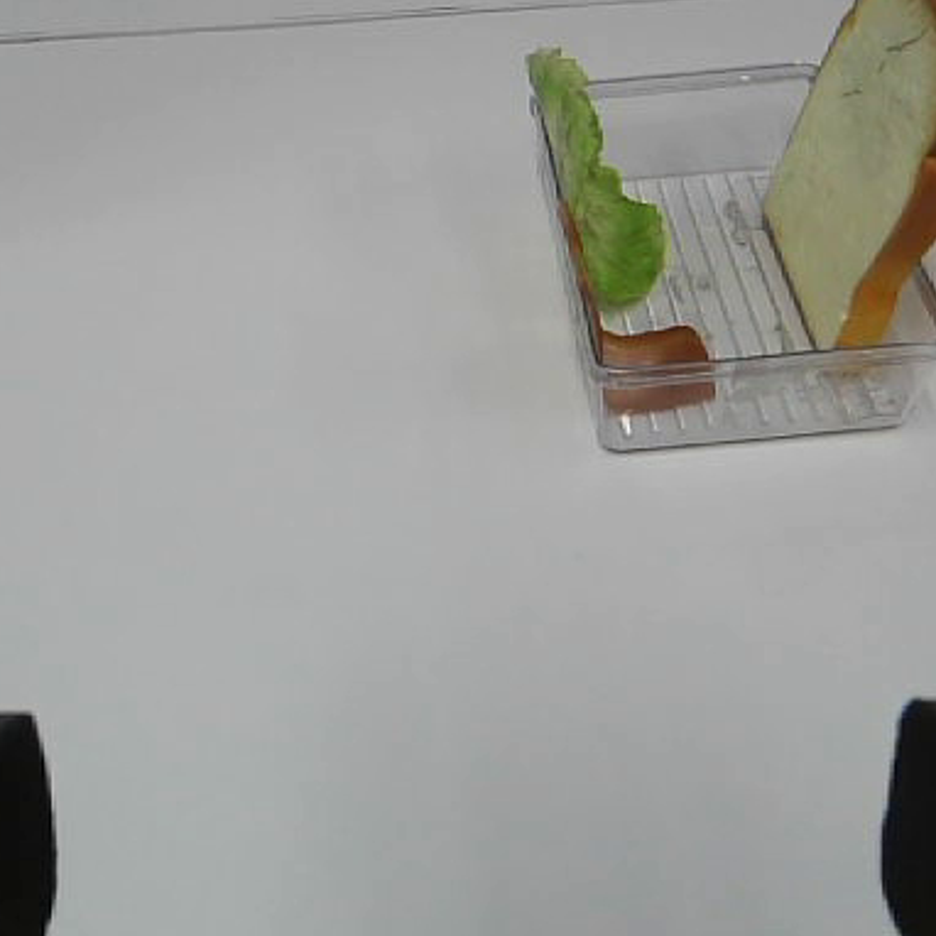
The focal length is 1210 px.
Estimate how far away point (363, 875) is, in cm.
36.4
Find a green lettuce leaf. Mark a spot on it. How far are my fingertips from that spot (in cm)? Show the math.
Where the fingertips would meet: at (465, 791), depth ≈ 12.1 cm
Green lettuce leaf: at (621, 226), depth ≈ 49.4 cm
Forward = object depth − fingertip depth = 49.4 − 12.1 = 37.3 cm
Right of the fingertips ≈ 6.3 cm
Down from the fingertips ≈ -13.3 cm
Total distance = √(forward² + right² + down²) = √(37.3² + 6.3² + (-13.3)²) = 40.1 cm
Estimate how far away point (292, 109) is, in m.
0.631
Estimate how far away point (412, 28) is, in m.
0.681
